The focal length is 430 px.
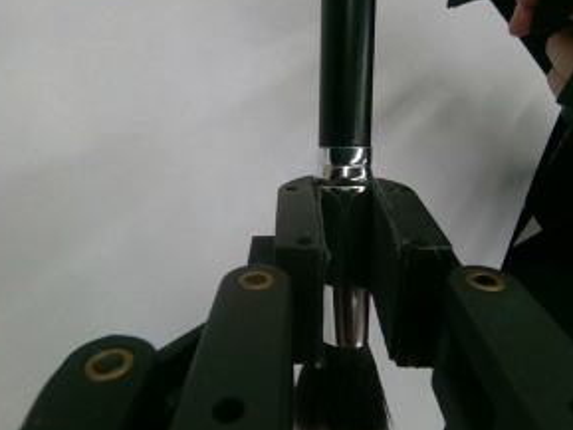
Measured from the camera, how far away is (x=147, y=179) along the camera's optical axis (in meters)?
0.180

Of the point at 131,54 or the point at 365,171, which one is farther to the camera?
the point at 131,54

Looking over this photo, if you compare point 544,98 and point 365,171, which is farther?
point 544,98

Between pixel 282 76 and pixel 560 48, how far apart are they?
0.153 meters

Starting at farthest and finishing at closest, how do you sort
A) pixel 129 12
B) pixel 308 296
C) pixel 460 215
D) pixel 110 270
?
pixel 460 215, pixel 129 12, pixel 110 270, pixel 308 296

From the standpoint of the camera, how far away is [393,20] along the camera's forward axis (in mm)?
335

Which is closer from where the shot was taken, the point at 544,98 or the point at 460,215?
the point at 460,215

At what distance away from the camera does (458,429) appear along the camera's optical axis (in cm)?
6.6

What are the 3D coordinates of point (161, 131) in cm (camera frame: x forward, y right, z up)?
(19.1, -5.5, 3.7)

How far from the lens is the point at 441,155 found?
1.000 feet

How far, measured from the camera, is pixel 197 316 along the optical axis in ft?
0.560

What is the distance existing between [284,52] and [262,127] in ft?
0.197

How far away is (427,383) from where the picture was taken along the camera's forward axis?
8.75 inches

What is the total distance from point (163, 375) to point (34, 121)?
0.138m

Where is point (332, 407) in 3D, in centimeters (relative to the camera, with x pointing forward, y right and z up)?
(8.8, 0.9, -3.9)

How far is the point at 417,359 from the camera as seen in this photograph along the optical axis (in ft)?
0.272

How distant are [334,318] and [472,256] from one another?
0.221 metres

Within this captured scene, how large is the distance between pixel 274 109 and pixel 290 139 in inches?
0.73

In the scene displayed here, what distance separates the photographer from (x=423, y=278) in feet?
0.246

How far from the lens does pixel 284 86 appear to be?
24.3 centimetres

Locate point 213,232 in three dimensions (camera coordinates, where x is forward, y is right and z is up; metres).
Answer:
(0.187, -0.031, -0.008)

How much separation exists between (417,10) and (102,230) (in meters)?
0.323

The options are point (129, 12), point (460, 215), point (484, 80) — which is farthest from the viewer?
point (484, 80)
